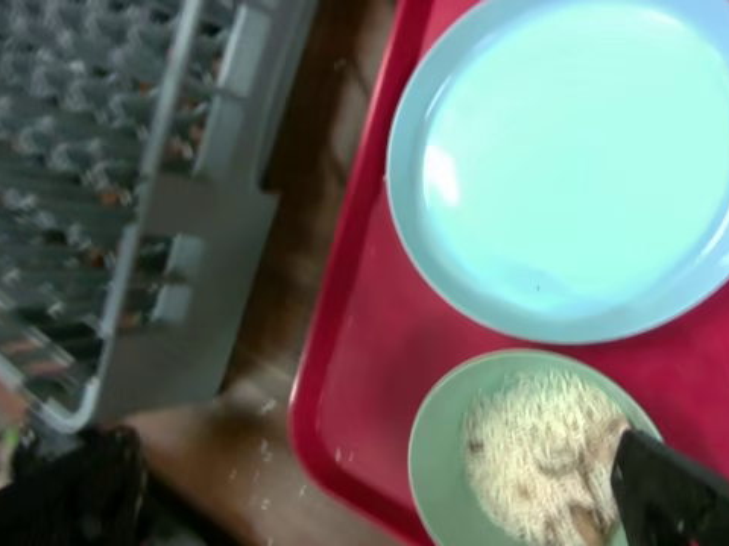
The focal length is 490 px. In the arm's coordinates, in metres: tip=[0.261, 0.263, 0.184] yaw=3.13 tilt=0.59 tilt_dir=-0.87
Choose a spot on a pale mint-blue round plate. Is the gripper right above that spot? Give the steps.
Pale mint-blue round plate: pixel (590, 156)
Where the gripper would land: (513, 345)
Gap right in the picture ~ 0.035 m
Gap up in the picture ~ 0.096 m
Picture right, in the arm's axes = (cos(yaw), sin(yaw)) = (cos(3.13), sin(3.13)) = (-1.000, 0.012)
Picture up, in the arm's axes = (-sin(yaw), cos(yaw)) = (-0.012, -1.000)
Move = gap right * picture right + gap up * picture up = 0.035 * (-1.000, 0.012) + 0.096 * (-0.012, -1.000) = (-0.036, -0.096) m
Goal = tip + move = (0.261, 0.263) + (-0.036, -0.096) = (0.225, 0.167) m
Distance to move = sqrt((-0.036)**2 + (-0.096)**2) = 0.103 m
Lined up (within 0.02 m)? 0.103 >= 0.02, so no
